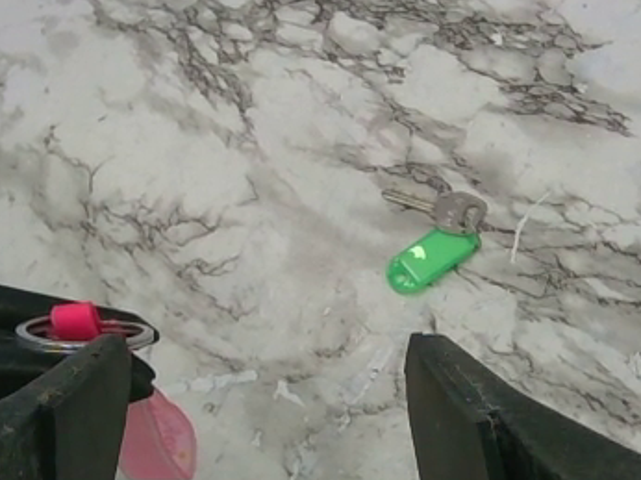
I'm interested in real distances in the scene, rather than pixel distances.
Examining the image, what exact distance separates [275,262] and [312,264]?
0.020m

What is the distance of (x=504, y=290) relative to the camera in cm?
34.3

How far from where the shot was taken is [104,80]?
469mm

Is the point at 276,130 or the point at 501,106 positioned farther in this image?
the point at 276,130

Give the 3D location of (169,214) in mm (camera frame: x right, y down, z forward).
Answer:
(-85, -15, 410)

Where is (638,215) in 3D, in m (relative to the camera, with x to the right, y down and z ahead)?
(0.148, -0.011, 0.343)

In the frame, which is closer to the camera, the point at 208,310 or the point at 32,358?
the point at 32,358

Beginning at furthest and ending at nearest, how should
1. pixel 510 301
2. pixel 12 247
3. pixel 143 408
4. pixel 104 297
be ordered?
pixel 12 247 > pixel 104 297 > pixel 510 301 > pixel 143 408

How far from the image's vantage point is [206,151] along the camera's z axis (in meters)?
0.423

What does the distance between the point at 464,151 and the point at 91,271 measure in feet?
0.703

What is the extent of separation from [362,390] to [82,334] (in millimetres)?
191

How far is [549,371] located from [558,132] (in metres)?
0.124

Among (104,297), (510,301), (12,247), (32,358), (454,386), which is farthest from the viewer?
(12,247)

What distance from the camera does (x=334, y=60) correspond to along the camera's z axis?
428 mm

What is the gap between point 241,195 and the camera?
40.3 cm

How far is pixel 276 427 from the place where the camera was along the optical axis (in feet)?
1.120

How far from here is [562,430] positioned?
94 millimetres

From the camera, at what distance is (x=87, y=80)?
473 mm

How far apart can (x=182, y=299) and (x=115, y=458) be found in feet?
0.824

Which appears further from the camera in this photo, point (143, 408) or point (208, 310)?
point (208, 310)

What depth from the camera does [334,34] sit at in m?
0.437

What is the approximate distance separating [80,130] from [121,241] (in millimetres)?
91

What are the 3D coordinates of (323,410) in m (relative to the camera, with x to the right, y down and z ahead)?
(0.001, 0.080, 0.339)
